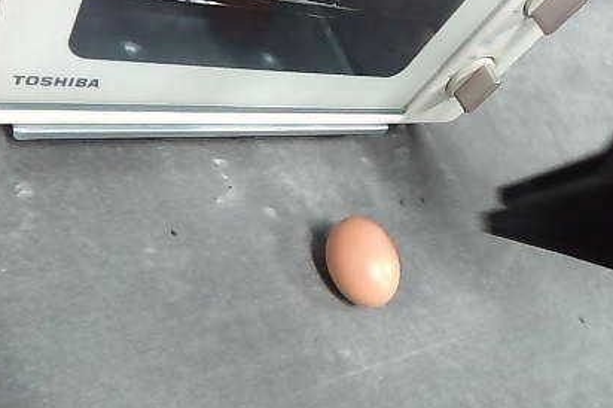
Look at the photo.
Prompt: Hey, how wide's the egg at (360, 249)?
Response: Roughly 0.047 m

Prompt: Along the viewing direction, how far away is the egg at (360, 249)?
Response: Roughly 0.414 m

